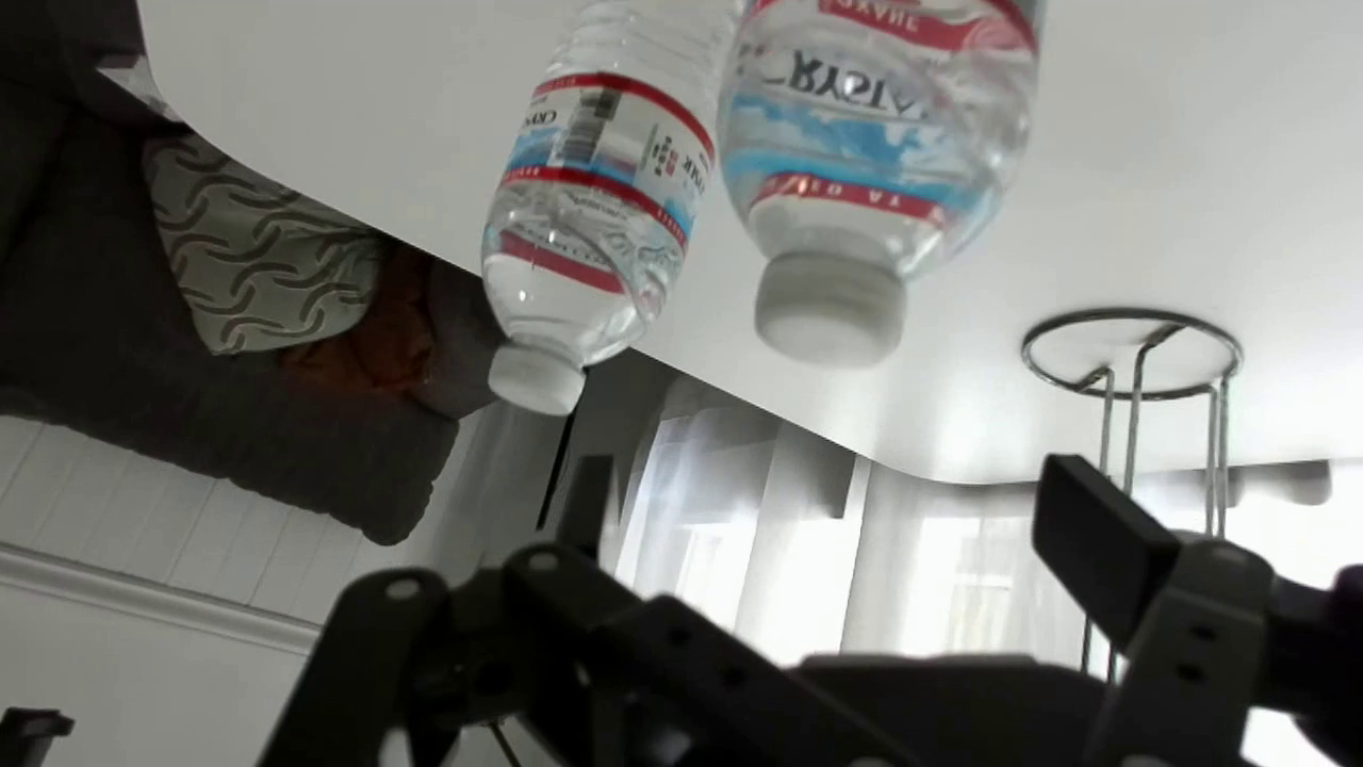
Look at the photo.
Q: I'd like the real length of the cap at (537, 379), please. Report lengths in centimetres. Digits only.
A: 2.8
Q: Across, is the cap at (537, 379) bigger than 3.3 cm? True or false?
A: False.
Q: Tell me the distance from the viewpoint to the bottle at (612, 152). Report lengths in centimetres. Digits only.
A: 23.3
